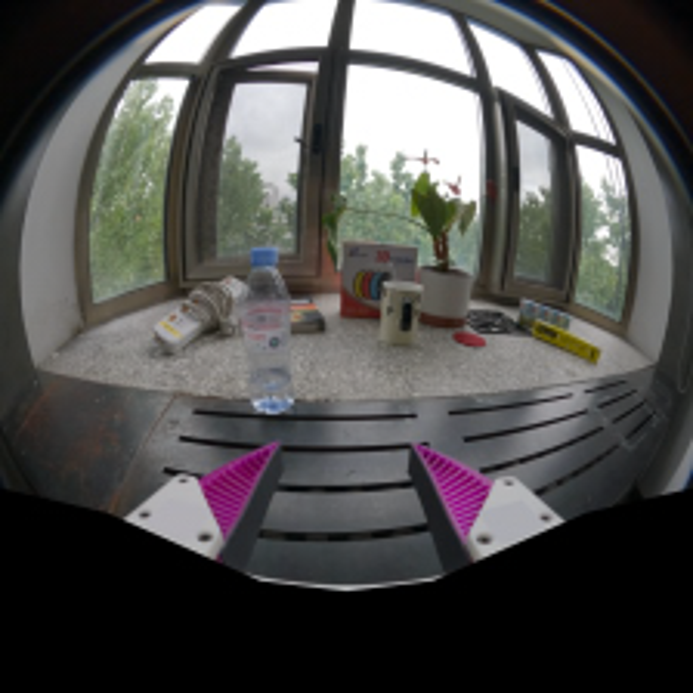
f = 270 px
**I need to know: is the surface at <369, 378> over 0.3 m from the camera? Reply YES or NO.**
YES.

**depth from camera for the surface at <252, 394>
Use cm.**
Around 34.7 cm.

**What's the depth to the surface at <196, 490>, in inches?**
Around 3.4 in.

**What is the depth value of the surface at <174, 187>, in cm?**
Around 75.2 cm.

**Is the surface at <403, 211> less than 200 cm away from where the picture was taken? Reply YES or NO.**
YES.

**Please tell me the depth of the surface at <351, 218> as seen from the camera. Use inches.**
Around 37.9 in.

